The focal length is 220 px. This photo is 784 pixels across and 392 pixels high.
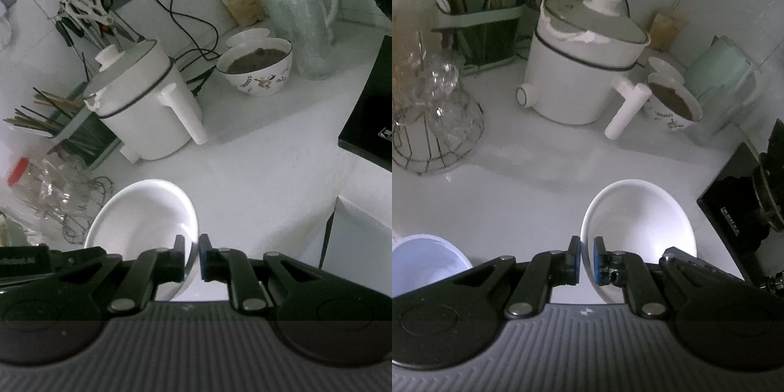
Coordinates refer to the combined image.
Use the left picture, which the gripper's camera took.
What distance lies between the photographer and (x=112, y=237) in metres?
0.18

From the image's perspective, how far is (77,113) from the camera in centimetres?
43.6

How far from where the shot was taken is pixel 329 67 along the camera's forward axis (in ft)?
1.03

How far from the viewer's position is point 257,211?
0.27 metres

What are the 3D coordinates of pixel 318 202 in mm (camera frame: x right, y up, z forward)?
(147, -9, 238)

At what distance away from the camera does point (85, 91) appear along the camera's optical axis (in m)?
0.32

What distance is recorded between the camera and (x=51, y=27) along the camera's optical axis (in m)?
0.35

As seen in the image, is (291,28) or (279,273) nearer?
(279,273)

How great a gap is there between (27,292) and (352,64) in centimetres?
55.6

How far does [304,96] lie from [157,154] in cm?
29.1

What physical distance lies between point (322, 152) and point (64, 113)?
51.0cm

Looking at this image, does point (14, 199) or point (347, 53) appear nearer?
point (347, 53)

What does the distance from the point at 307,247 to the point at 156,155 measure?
0.30m

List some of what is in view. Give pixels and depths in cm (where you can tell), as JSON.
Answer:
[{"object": "black cooktop", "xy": [390, 121]}, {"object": "chopstick holder", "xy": [77, 136], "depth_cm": 46.1}]

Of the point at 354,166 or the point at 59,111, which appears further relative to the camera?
the point at 59,111

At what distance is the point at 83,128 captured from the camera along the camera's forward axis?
0.46 meters

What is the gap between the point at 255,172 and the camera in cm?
30.4

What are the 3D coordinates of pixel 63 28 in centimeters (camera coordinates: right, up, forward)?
(-31.5, 39.7, 34.2)
